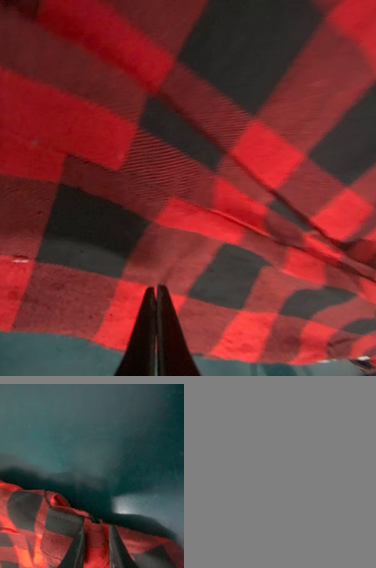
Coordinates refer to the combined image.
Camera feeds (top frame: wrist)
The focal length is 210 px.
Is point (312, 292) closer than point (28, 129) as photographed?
No

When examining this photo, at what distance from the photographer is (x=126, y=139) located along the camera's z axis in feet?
0.267

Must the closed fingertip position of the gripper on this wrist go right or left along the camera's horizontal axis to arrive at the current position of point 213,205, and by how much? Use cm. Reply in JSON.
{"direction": "right", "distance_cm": 2.7}

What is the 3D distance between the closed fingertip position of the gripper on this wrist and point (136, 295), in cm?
2.9

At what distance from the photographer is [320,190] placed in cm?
12.9

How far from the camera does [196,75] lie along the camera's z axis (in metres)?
0.077

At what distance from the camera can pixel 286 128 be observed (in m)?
0.102

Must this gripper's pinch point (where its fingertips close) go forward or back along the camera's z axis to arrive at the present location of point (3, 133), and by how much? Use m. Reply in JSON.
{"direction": "back", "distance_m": 0.031}

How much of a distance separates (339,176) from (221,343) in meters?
0.133

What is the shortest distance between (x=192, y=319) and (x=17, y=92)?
15.2 cm

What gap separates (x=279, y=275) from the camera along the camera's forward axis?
151 millimetres

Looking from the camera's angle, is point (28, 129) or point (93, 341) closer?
point (28, 129)

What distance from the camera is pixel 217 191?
10.6 cm

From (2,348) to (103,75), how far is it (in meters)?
0.136

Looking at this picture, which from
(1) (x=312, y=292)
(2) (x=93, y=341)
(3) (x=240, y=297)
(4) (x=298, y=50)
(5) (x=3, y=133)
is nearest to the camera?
(5) (x=3, y=133)

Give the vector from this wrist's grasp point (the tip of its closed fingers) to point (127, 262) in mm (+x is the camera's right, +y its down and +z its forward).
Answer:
(-17, -12, 13)

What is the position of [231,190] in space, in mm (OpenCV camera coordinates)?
(21, 1, 109)

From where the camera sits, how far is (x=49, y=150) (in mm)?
72

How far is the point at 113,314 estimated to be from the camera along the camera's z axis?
11.6 cm

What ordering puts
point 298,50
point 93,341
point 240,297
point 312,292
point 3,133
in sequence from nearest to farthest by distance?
point 3,133 < point 298,50 < point 93,341 < point 240,297 < point 312,292

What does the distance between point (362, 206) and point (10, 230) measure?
19.4 centimetres

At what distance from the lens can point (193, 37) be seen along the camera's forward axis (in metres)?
0.071

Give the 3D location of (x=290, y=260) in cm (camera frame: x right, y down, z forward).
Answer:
(6.5, 4.3, 14.9)

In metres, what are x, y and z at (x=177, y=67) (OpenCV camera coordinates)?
(-0.004, -0.040, 0.074)

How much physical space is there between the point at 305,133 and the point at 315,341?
190mm

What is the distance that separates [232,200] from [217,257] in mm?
36

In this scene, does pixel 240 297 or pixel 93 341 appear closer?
pixel 93 341
